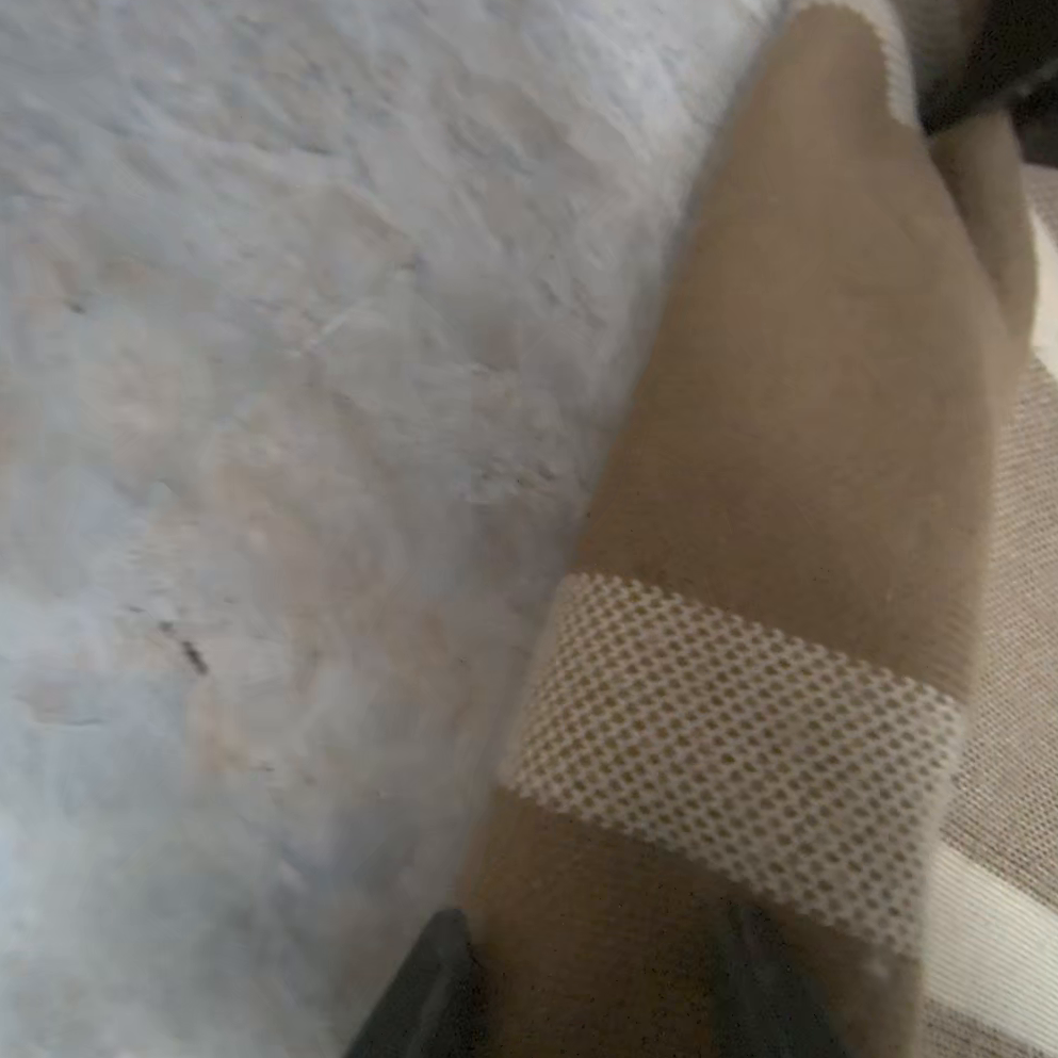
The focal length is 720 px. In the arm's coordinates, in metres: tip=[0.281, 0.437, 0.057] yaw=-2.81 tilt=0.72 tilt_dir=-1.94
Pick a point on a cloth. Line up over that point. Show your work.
Cloth: at (869, 484)
Where the gripper would land: (605, 922)
Offset right in the picture ~ 0.047 m
Offset up in the picture ~ 0.057 m
Picture right, in the arm's axes = (cos(yaw), sin(yaw)) = (cos(-2.81), sin(-2.81)) = (-0.946, -0.326)
Picture up, in the arm's axes = (-sin(yaw), cos(yaw)) = (0.326, -0.946)
Move = offset right * picture right + offset up * picture up = 0.047 * (-0.946, -0.326) + 0.057 * (0.326, -0.946) = (-0.026, -0.069) m
Target = tip + move = (0.281, 0.437) + (-0.026, -0.069) = (0.255, 0.368) m
Distance to move = sqrt((-0.026)**2 + (-0.069)**2) = 0.074 m
Already lined up (within 0.02 m)? 0.074 >= 0.02, so no
